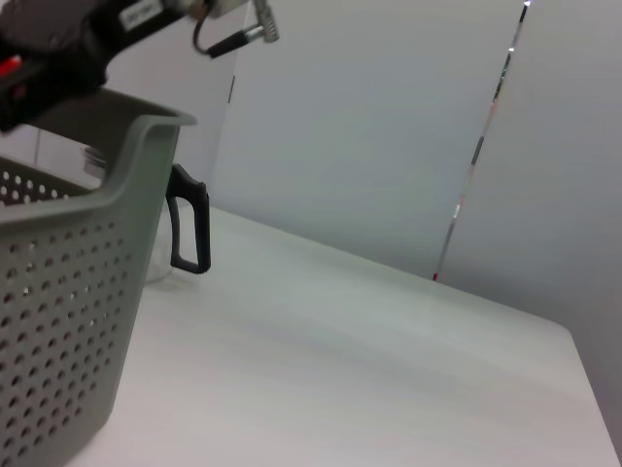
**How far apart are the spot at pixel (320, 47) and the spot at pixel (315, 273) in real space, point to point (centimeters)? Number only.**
36

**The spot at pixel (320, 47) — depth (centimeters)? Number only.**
90

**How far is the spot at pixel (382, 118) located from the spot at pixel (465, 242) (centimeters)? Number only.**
23

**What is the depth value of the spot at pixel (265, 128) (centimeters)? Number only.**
95

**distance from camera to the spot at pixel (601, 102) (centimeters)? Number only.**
83

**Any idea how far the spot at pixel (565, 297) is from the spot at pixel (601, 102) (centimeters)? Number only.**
29

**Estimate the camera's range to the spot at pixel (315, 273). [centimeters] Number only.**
77

